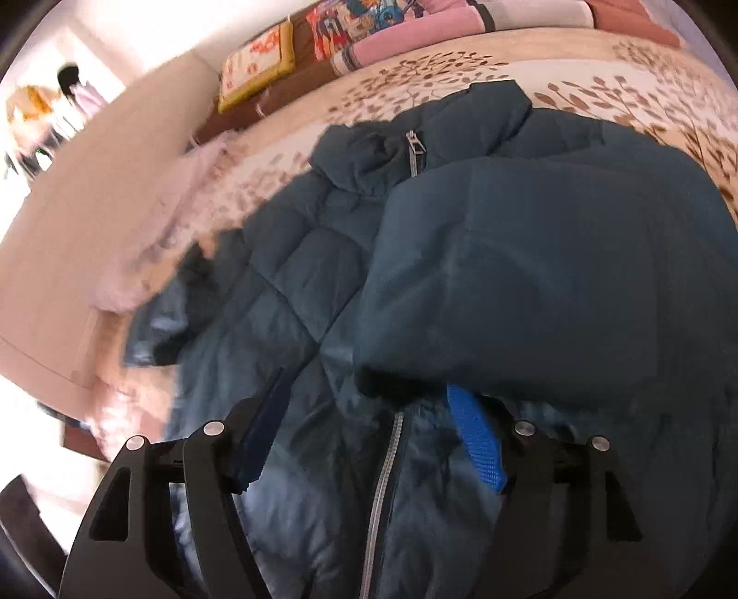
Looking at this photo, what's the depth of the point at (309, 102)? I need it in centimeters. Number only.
61

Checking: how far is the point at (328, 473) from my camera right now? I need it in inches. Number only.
6

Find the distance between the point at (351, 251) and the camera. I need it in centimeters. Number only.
23

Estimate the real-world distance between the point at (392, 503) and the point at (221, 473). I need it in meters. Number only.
0.10

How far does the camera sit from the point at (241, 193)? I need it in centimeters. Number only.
48

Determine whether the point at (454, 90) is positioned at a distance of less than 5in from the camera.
no

